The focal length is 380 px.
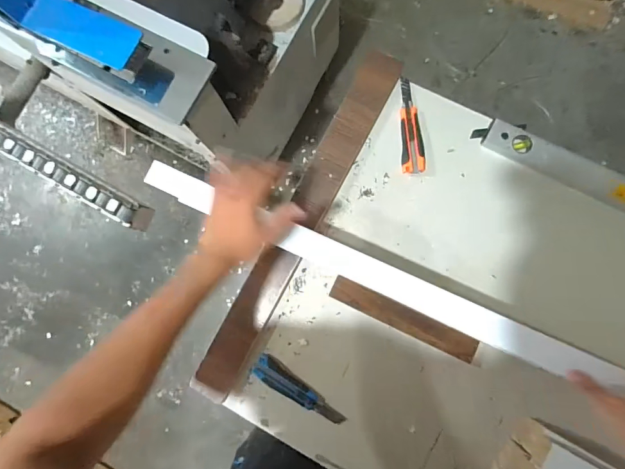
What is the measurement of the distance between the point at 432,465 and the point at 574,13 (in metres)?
1.597

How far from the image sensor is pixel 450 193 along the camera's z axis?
699 mm

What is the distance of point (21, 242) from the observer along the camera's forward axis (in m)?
1.530

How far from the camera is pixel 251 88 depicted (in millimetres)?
957

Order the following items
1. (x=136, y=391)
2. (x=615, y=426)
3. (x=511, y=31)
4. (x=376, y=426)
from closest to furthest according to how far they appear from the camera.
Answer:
1. (x=136, y=391)
2. (x=615, y=426)
3. (x=376, y=426)
4. (x=511, y=31)

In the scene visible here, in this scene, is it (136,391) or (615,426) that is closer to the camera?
(136,391)

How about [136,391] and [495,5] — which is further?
[495,5]

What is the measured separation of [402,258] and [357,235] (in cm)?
9.2

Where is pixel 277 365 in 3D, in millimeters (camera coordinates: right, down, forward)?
(-62, 231, 679)

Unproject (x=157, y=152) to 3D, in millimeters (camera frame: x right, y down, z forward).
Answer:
(-645, -342, 1560)

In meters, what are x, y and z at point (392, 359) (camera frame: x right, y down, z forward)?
(0.139, 0.218, 0.675)

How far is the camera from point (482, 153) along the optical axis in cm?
68.8

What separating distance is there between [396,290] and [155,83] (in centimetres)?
64.4

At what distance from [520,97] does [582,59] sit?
28.1 cm

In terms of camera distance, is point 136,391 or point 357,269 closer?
point 136,391

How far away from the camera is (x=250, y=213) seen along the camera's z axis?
1.707ft

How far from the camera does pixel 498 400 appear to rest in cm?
66.3

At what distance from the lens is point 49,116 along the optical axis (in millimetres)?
1594

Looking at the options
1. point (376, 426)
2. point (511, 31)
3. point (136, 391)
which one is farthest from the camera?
point (511, 31)

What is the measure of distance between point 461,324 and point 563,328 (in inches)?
7.62

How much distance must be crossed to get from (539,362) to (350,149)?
0.458m

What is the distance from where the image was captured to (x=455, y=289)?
70.5cm

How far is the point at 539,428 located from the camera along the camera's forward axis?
597 mm
